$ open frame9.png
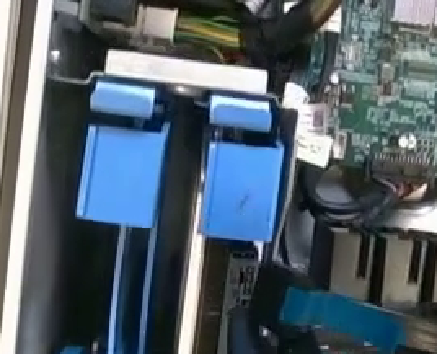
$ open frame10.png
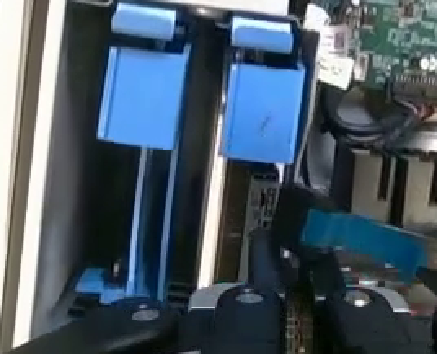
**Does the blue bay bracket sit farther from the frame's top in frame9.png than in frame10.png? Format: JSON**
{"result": "yes"}

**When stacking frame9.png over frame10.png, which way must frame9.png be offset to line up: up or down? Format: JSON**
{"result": "up"}

